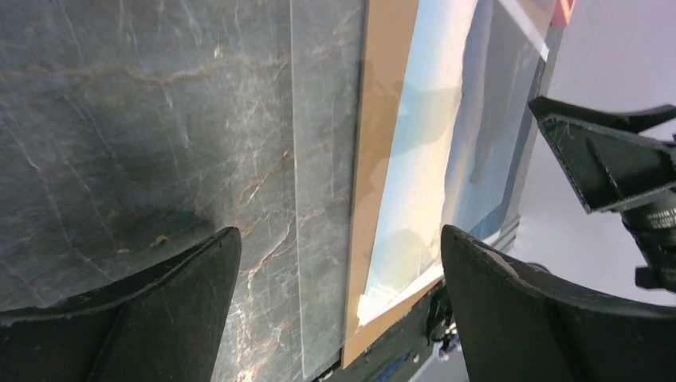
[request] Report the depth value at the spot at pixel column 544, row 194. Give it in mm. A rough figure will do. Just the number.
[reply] 666
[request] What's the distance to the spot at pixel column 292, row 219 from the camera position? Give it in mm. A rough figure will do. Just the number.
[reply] 187
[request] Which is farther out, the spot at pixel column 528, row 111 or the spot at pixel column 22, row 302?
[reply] spot at pixel column 528, row 111
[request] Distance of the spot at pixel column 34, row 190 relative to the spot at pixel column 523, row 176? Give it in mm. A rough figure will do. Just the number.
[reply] 686
